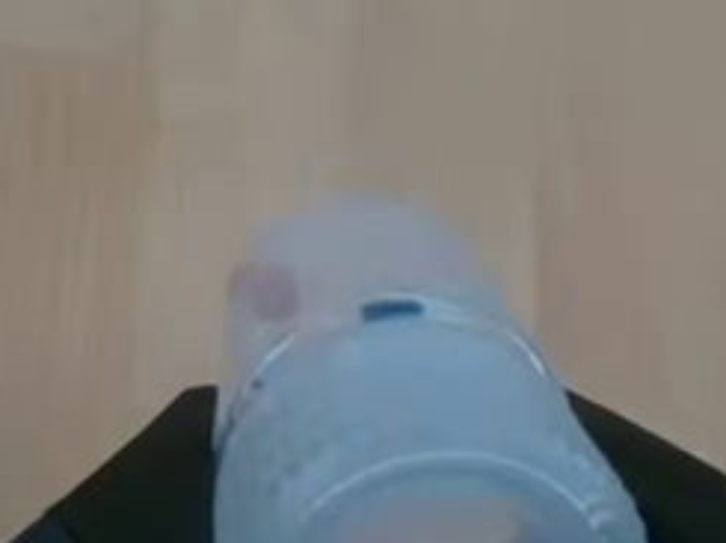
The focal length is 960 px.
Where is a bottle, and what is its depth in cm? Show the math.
Position in the image: (428, 526)
Edges: (217, 491), (623, 491)
Apparent size = 623 - 217 = 406 px
True size ≈ 3.2 cm
Distance from the camera = focal length · true size / apparent size = 960 · 3.2 / 406 = 7.6 cm
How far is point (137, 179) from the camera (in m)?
0.23
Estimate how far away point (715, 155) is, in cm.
24.5
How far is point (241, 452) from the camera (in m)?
0.08
